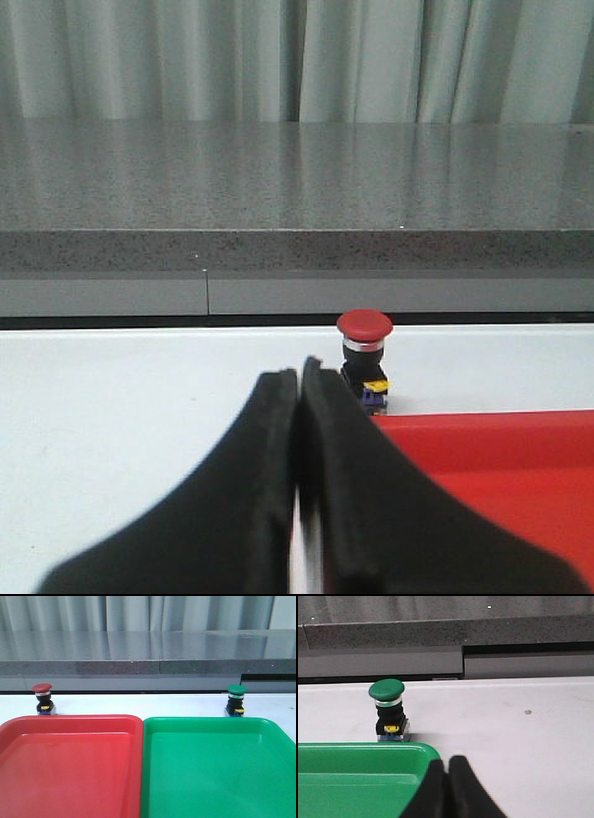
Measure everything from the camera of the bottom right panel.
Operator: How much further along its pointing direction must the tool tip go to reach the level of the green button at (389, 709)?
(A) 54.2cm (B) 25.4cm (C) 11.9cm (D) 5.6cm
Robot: B
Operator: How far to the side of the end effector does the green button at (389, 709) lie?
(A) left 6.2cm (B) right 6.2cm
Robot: A
